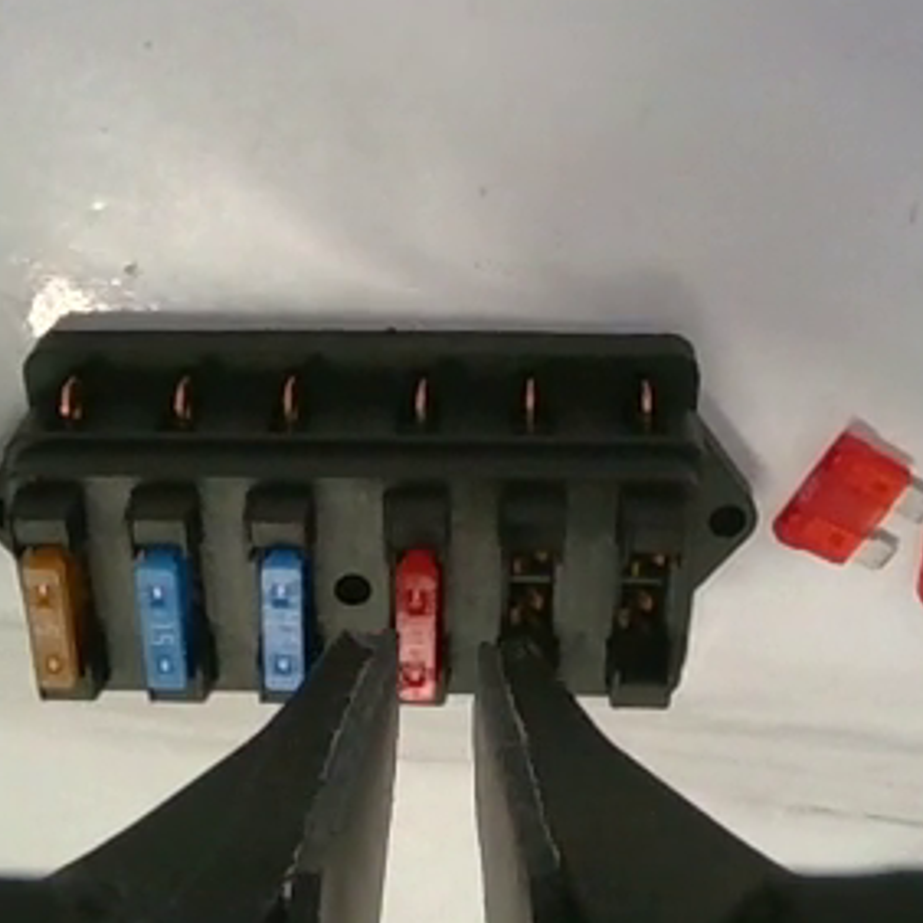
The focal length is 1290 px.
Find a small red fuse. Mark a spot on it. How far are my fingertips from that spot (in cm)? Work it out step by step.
Where the fingertips would meet: pixel (408, 662), depth: about 14.9 cm
Small red fuse: pixel (417, 594), depth: about 16.7 cm
Ahead = object depth - fingertip depth = 16.7 - 14.9 = 1.8 cm
Right of the fingertips: about 0.0 cm
Down from the fingertips: about -0.7 cm
Distance = sqrt(ahead^2 + right^2 + down^2) = sqrt(1.8^2 + 0.0^2 + (-0.7)^2) = 1.9 cm
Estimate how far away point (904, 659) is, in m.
0.210
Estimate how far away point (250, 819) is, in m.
0.088
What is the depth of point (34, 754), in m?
0.228
